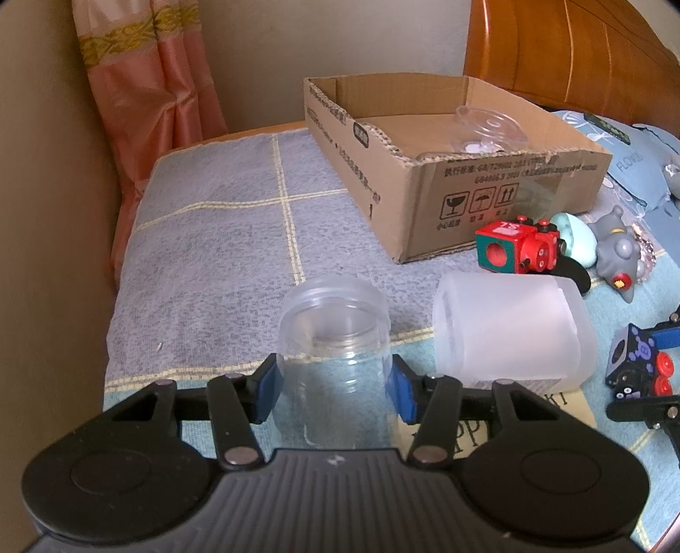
The cardboard box at x=503, y=185 is at a depth of 191 millimetres.
Along the optical axis, the towel-covered tabletop at x=219, y=237 is offset behind the spot at x=581, y=318 by 97 millimetres.
The 3D distance between the spot at x=408, y=180 and the towel-covered tabletop at x=219, y=237 comes to 145 millimetres.
The camera is separated from the spot at x=408, y=180 by 164 millimetres.
The spot at x=298, y=275 appears at a camera distance of 206 millimetres.
Seen from the camera, the spot at x=204, y=320 lies at a depth of 179 millimetres.
Of the pair the spot at x=326, y=80 and the spot at x=77, y=209, the one farther out is the spot at x=77, y=209.
Relative to the camera, the spot at x=464, y=276 sits at a depth of 157 millimetres.
